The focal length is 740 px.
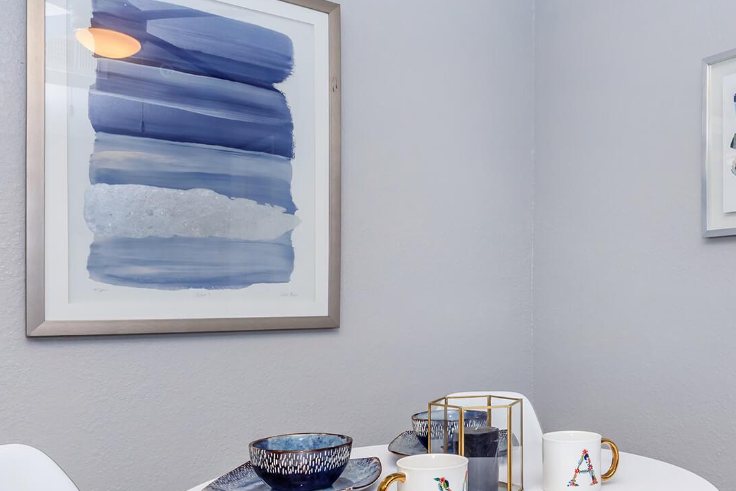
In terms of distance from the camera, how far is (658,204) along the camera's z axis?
7.65 ft

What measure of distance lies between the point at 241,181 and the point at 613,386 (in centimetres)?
139

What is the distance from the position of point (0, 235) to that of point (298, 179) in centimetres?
79

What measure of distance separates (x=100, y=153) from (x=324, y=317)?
2.54 ft

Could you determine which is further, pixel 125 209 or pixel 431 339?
pixel 431 339

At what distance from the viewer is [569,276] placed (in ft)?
8.87

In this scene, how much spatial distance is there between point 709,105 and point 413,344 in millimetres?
1280

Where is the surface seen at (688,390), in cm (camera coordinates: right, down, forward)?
(101, 46, 217)

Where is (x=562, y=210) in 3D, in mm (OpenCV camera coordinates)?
(744, -135, 2759)

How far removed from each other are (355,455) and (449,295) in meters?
1.15

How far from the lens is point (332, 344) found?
8.22 feet

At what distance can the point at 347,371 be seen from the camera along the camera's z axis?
2.52 meters

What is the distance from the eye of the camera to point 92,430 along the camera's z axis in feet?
7.12

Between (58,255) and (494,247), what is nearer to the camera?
(58,255)

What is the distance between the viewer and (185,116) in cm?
231

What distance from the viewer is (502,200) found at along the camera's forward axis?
285cm

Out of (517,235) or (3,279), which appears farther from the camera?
(517,235)

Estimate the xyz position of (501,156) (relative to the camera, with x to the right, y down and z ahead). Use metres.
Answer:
(0.53, -0.34, 2.86)

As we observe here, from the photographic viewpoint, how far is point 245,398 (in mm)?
2360

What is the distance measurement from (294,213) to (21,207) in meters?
0.70

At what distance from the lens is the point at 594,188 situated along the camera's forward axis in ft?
8.54
